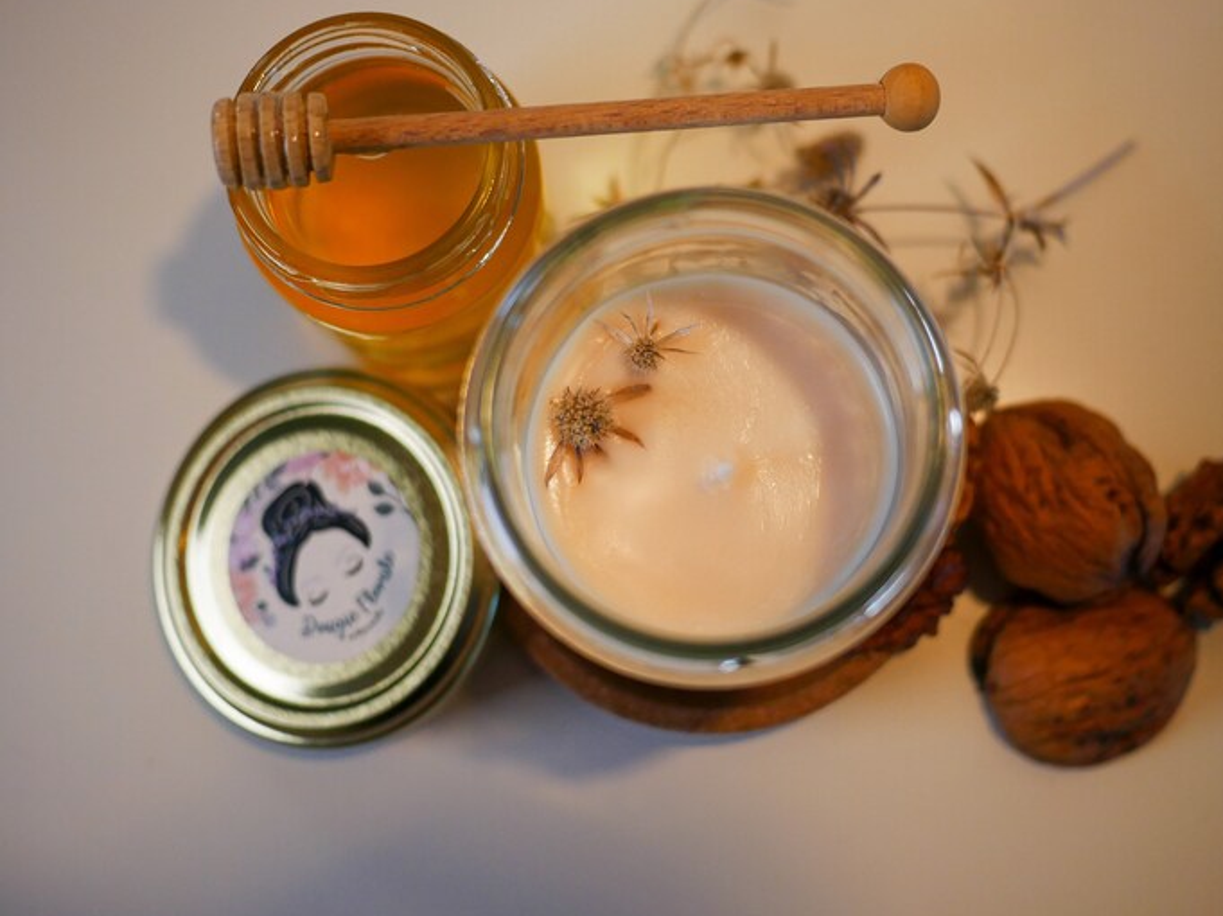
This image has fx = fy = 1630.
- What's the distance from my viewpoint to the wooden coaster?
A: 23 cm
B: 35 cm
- B
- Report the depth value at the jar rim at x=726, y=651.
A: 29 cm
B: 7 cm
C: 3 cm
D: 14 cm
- A
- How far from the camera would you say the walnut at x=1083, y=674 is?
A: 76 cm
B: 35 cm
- B
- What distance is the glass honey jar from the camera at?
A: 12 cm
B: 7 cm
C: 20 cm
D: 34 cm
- D
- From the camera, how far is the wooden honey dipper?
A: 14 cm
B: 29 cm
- B
